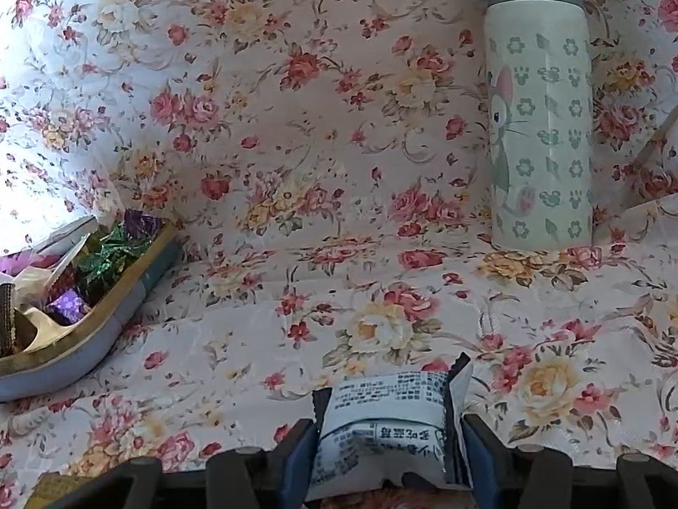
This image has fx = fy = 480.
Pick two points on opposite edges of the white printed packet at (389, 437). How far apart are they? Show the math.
Real size ≈ 3.2 cm
Edges: (385, 375), (393, 484)
Apparent size = sqrt((393 - 385)^2 + (484 - 375)^2) = 109 px
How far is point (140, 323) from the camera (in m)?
0.29
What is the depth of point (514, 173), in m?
0.26
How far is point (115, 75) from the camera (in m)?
0.28
